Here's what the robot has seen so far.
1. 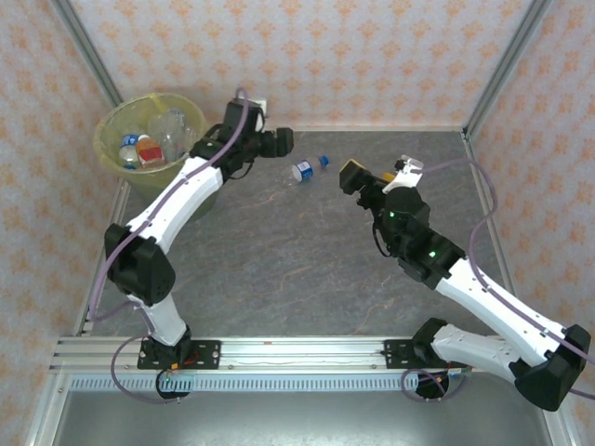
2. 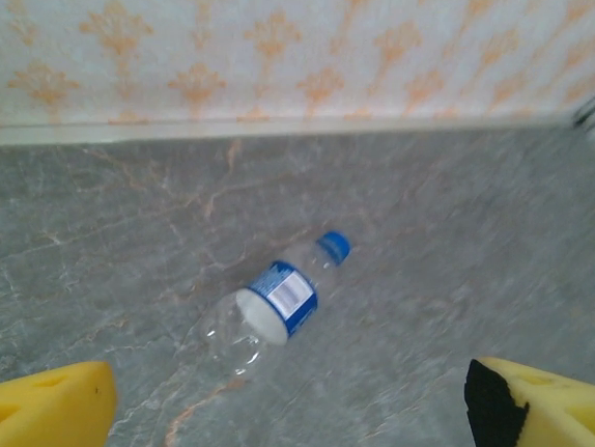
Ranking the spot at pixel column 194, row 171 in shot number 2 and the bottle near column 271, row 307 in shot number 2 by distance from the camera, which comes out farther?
the spot at pixel column 194, row 171 in shot number 2
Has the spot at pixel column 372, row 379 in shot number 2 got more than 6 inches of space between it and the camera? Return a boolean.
true
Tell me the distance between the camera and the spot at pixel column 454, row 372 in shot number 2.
15.4 inches
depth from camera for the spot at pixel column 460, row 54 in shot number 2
19.4 inches
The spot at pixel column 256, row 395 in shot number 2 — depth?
13.1 inches
